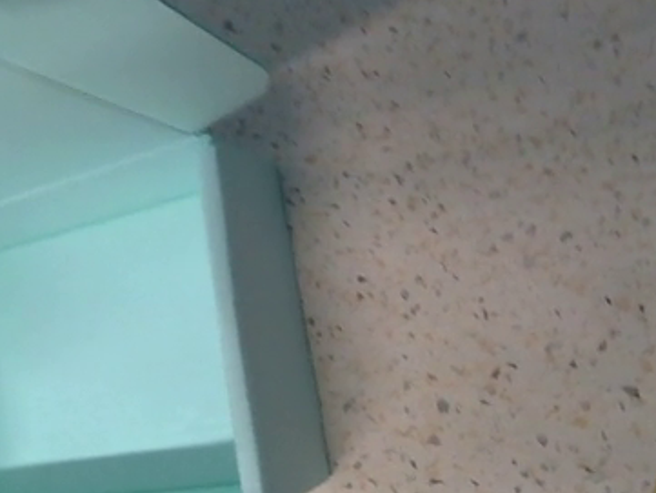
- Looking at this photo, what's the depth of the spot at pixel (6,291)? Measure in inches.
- Looks like 10.8in.
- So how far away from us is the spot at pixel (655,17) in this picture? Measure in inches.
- Roughly 7.6in from the viewpoint.
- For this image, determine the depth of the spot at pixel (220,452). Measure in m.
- About 0.234m.
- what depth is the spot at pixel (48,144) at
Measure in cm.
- Around 18.1cm.
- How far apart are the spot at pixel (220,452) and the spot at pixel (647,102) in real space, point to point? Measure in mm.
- Roughly 165mm.
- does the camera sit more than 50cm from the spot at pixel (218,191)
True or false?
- False.
